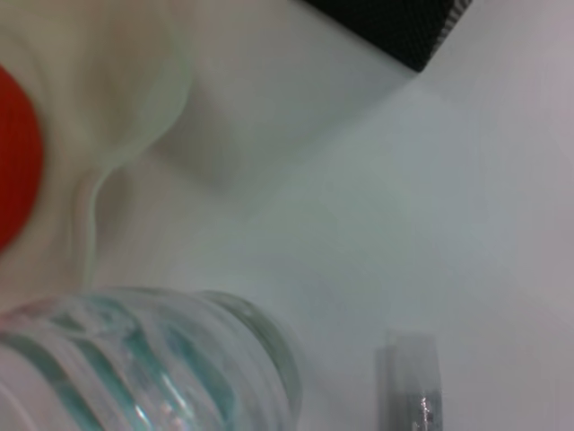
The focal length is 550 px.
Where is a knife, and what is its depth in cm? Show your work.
Location: (408, 382)
Endpoints: (377, 382), (441, 381)
Size in the image = sqrt((441 - 377)^2 + (382 - 381)^2) = 64 px
Physical size ≈ 2.2 cm
Depth = focal length * physical size / size in the image = 550 * 2.2 / 64 = 18.9 cm
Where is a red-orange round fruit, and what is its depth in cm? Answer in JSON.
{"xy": [15, 167], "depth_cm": 19.3}
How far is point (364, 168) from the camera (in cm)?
20.5
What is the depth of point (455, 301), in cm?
19.6
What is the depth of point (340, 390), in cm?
19.4
